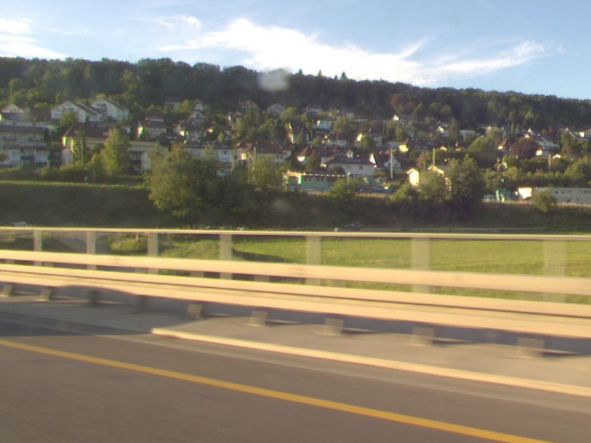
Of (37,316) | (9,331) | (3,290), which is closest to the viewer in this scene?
(9,331)

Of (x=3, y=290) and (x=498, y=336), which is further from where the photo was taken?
(x=3, y=290)

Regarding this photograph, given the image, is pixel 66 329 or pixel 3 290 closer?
pixel 66 329

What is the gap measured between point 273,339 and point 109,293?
5833 millimetres

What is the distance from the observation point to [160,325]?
9895mm

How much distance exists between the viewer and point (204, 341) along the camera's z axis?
29.1 ft

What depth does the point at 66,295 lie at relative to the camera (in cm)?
1342

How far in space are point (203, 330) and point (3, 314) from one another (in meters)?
4.48

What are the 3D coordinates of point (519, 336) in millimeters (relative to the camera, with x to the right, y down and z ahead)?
(2640, 1319, 7614)

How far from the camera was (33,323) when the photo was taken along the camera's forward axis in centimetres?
1091

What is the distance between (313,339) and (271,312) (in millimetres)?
2059

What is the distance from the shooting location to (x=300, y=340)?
8282 millimetres

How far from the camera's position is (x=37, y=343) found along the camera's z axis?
30.1 ft

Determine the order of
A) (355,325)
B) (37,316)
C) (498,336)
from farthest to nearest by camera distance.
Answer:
(37,316), (355,325), (498,336)

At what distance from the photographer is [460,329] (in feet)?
26.8

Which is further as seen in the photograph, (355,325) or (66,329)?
(66,329)

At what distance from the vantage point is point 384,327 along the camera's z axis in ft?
28.7

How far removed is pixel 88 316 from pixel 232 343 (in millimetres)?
3260

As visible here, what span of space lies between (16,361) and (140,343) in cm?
137

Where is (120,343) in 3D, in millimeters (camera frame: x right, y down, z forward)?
(-2073, 1444, 8943)

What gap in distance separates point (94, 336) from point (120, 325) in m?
0.72

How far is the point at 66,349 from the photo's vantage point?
8661mm

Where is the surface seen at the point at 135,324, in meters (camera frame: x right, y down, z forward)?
(-2.14, 1.38, 10.06)
